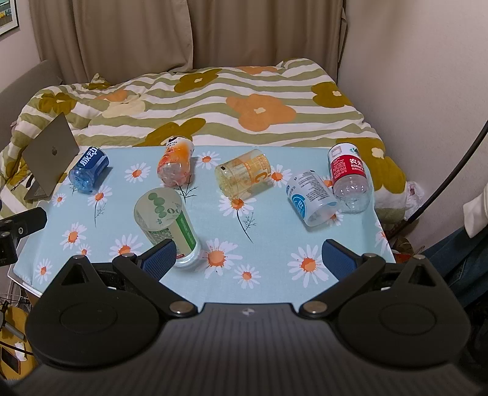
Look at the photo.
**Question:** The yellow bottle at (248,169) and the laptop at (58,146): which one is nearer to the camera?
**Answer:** the yellow bottle

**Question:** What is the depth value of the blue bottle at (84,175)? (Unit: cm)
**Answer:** approximately 37 centimeters

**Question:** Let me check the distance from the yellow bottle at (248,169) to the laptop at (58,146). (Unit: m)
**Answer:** approximately 0.83 meters

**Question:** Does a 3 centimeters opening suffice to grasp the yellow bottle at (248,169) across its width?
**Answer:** no

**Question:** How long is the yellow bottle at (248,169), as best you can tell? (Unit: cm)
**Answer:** approximately 9 centimeters

